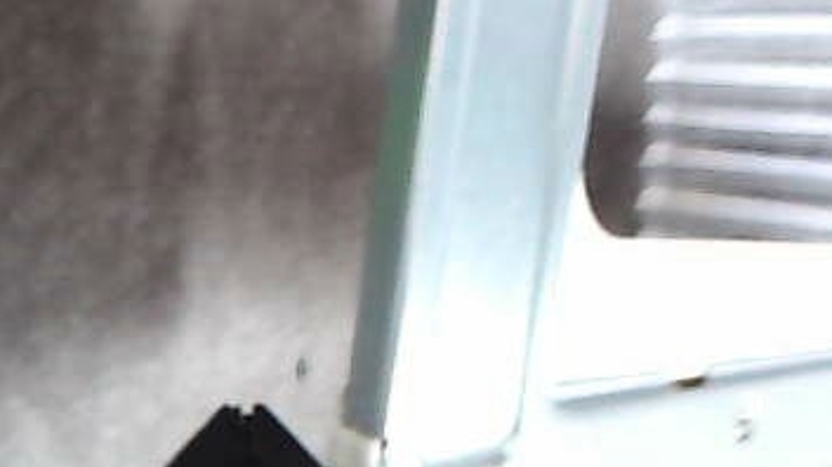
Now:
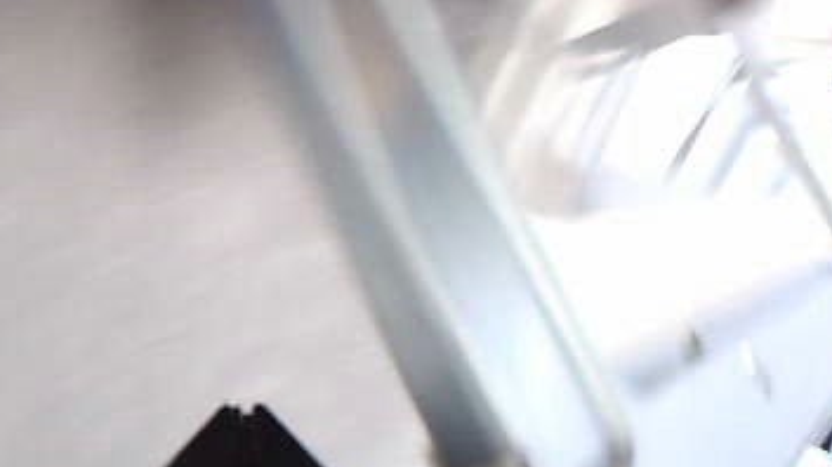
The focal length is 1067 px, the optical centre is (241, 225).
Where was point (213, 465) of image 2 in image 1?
on the gripper
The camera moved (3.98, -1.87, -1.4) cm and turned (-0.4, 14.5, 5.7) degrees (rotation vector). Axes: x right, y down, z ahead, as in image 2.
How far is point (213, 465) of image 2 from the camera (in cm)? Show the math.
Same point in image 1: it moves with the camera, so can't triangulate
Depth ≈ 11.1 cm
